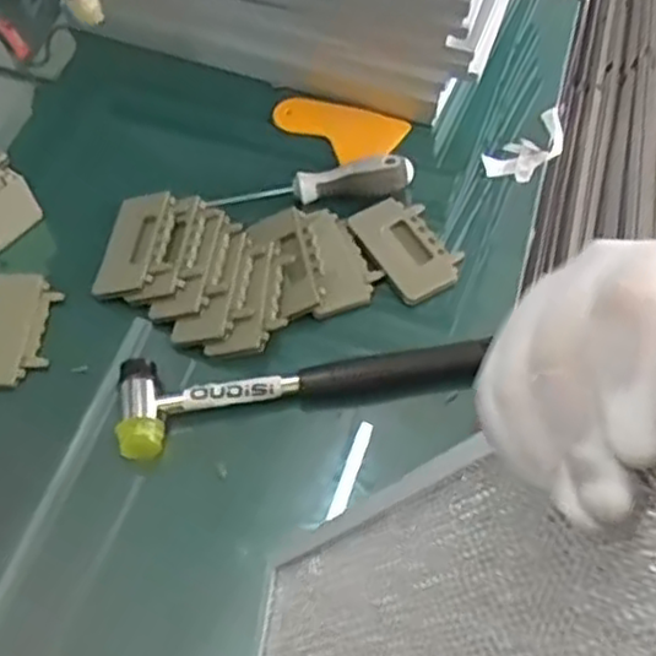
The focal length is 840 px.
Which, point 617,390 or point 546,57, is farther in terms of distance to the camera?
point 546,57

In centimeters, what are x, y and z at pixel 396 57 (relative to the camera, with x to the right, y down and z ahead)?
(5.2, -20.6, 63.3)

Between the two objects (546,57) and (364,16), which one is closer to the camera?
(364,16)

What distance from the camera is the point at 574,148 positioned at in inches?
36.56

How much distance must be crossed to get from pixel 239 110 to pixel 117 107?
0.121 metres

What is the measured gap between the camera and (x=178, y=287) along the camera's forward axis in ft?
1.853

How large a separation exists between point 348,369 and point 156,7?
1.183 feet

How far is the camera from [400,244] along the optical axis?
1.953ft

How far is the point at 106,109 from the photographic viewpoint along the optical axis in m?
0.782

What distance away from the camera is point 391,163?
608 millimetres

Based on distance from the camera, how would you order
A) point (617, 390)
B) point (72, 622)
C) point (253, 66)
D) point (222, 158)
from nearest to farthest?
point (617, 390) < point (253, 66) < point (222, 158) < point (72, 622)

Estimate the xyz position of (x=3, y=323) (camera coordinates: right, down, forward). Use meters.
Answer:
(-0.215, -0.003, 0.573)

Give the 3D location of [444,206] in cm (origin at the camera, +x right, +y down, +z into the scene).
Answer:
(10.7, -11.1, 75.8)

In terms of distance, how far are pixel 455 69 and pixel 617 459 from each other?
1.480 ft

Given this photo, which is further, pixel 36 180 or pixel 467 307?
pixel 467 307

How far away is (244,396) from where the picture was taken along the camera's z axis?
527 millimetres

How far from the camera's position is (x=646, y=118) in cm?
88.2

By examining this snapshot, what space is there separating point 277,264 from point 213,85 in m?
0.231

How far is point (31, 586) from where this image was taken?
1.054 metres

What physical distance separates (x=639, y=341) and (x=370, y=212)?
0.399 m

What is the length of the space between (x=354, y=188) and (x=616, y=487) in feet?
1.369

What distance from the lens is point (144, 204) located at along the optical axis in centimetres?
61.2

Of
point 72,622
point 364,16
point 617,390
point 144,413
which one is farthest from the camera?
point 72,622
